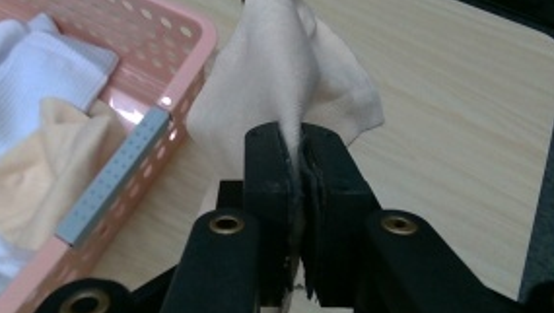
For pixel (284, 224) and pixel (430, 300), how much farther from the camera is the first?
approx. 2.2 centimetres
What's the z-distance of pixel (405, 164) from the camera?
approx. 30.9 centimetres
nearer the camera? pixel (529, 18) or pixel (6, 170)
pixel (6, 170)
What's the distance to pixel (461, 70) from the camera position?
approx. 35.0 centimetres
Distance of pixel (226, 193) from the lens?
approx. 9.2 centimetres
